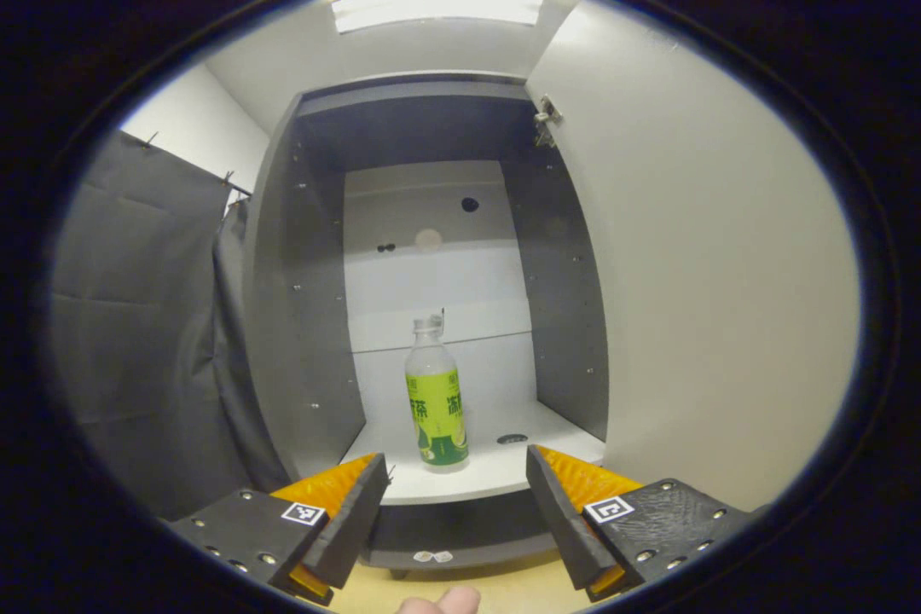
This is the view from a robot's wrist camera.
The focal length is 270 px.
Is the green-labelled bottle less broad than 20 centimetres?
Yes.

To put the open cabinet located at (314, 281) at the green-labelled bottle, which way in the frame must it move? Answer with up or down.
Down.

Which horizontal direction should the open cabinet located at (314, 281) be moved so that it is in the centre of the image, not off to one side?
Right.

